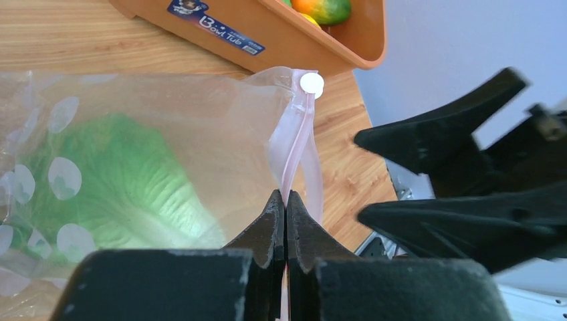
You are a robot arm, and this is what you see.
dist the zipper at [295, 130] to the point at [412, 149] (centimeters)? Somewhere around 13.6 cm.
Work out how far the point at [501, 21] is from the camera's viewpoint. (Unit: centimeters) Estimated at 52.0 cm.
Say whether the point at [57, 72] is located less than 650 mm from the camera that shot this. yep
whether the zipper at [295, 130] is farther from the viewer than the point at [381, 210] nope
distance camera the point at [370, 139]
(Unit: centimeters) 23.1 cm from the camera.
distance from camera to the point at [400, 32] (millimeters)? It's roughly 635 mm from the lens.
